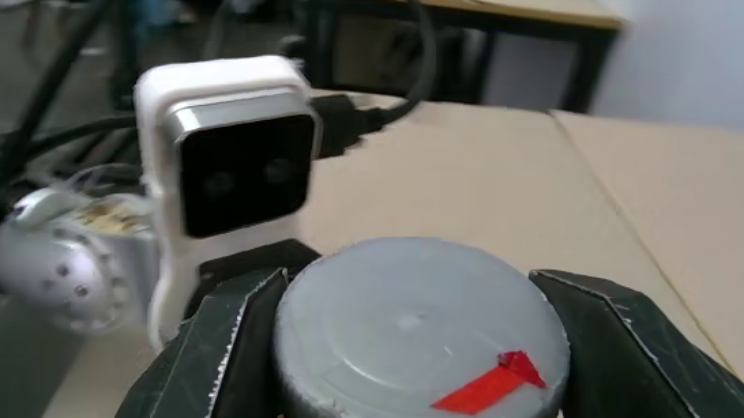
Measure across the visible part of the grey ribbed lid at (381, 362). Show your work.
Actual size: about 4.2 cm
Endpoints: (277, 362), (568, 362)
Size in pixels = 568 - 277 = 291 px
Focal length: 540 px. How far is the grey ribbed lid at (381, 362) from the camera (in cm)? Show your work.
Distance = focal length * actual size / size in pixels = 540 * 4.2 / 291 = 7.8 cm
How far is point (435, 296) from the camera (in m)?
0.087
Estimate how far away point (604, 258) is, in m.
0.433
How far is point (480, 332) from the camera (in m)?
0.081
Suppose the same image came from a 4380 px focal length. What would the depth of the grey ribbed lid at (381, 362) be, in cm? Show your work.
Distance = focal length * actual size / size in pixels = 4380 * 4.2 / 291 = 63.2 cm
